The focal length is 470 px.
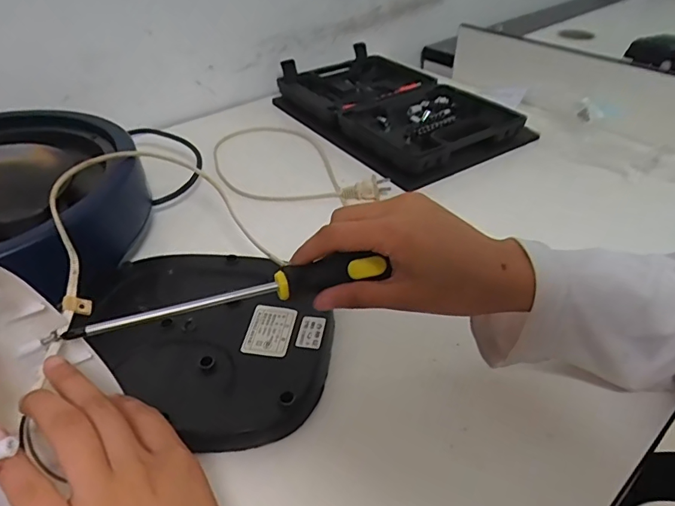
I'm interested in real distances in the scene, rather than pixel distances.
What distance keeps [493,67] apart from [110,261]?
2.413 ft

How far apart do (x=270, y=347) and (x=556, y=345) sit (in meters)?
0.205

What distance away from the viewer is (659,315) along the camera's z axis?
0.301m

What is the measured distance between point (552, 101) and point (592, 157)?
0.451 ft

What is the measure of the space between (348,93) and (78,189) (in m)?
0.443

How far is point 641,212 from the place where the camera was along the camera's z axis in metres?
0.606

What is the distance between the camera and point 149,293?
418 millimetres

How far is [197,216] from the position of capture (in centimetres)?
54.0

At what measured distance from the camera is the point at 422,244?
0.899 feet

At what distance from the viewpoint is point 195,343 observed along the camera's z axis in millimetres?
373

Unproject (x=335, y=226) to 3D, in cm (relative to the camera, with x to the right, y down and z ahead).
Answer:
(-0.1, -1.6, 28.8)

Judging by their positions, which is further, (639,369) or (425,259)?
(639,369)

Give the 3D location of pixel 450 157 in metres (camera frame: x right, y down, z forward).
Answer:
(0.139, -0.117, 0.584)

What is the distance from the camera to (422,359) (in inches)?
15.01

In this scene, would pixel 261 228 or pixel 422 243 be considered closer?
pixel 422 243

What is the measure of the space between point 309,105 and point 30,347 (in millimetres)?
558

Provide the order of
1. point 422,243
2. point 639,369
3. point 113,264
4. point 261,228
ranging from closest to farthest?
point 422,243, point 639,369, point 113,264, point 261,228

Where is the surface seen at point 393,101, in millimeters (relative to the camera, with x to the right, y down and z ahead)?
(80, -216, 677)

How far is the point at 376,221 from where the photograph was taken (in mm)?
275

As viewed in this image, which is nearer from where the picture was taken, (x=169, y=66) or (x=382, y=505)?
(x=382, y=505)

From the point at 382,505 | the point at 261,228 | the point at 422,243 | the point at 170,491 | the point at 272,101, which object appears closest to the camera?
the point at 170,491

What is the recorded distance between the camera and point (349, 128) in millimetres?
634

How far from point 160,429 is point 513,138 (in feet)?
1.875
